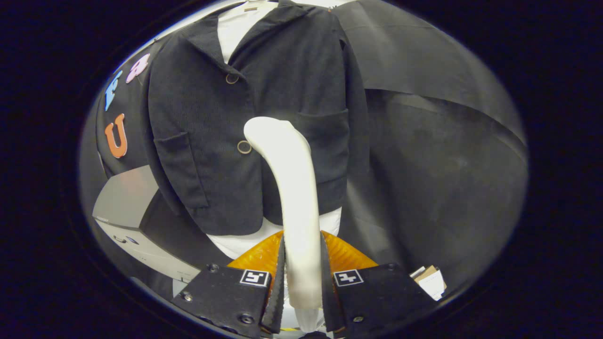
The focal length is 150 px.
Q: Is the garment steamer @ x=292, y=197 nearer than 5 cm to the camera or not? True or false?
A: false
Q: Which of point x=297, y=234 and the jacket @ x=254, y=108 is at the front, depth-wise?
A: point x=297, y=234
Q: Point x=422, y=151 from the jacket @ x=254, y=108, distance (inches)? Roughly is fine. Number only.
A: 17
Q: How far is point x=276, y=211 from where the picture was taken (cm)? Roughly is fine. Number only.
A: 26
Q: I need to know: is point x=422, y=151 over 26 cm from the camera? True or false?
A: true
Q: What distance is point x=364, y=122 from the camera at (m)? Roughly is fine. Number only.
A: 0.24
